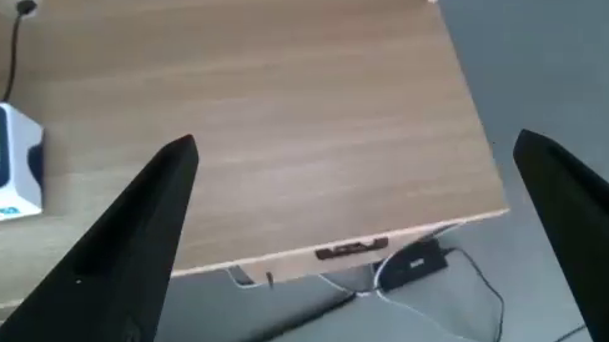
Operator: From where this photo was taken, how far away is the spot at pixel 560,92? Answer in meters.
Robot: 1.420 m or so.
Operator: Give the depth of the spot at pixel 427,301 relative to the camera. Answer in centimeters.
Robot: The depth is 116.6 cm.
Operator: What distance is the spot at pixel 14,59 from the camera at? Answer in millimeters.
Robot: About 490 mm from the camera.
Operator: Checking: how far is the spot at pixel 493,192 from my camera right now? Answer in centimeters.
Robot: Roughly 51.6 cm from the viewpoint.
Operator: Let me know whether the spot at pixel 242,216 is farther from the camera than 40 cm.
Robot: yes
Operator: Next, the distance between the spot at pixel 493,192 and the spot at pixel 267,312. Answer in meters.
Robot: About 0.771 m, straight-line.
